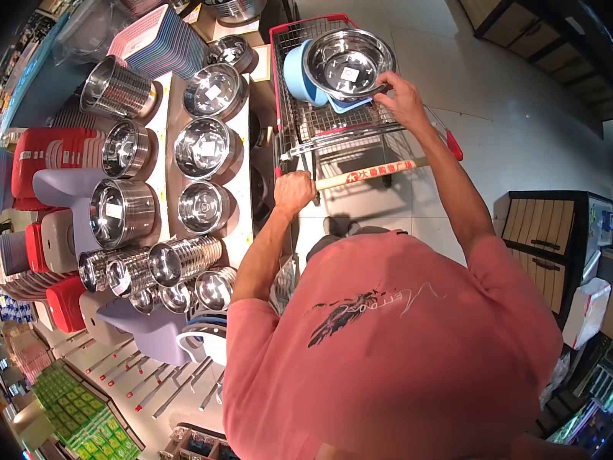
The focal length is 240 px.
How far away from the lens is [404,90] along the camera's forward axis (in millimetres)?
338

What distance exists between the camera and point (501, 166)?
131.5 centimetres

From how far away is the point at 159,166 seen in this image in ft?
1.942

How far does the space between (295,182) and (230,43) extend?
67.0 centimetres

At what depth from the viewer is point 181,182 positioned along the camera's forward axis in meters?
0.668

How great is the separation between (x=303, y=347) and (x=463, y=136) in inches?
69.02

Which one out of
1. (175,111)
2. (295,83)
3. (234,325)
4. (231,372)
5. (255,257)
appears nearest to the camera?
(231,372)

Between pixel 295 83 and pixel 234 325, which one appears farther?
pixel 295 83

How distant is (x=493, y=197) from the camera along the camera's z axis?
1.338 metres

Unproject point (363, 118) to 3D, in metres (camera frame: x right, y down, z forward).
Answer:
(0.273, -0.542, 1.031)

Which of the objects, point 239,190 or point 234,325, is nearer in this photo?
point 234,325

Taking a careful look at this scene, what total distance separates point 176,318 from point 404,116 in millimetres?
1011

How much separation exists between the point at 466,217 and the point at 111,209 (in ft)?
2.764

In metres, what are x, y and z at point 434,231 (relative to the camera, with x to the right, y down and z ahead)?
(0.866, 0.009, 1.427)

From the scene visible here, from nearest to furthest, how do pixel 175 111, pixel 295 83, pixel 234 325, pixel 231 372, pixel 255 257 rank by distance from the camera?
1. pixel 231 372
2. pixel 234 325
3. pixel 255 257
4. pixel 175 111
5. pixel 295 83

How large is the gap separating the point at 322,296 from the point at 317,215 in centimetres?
114.9

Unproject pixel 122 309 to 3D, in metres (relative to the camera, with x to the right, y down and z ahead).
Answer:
(-0.703, 0.297, 0.653)

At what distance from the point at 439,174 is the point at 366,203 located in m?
1.085

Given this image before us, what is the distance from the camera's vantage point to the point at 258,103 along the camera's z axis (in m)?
0.884

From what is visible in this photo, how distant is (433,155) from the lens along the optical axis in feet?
1.198

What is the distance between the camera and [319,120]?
1078 mm

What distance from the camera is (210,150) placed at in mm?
689

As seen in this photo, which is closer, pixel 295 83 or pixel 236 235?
pixel 236 235
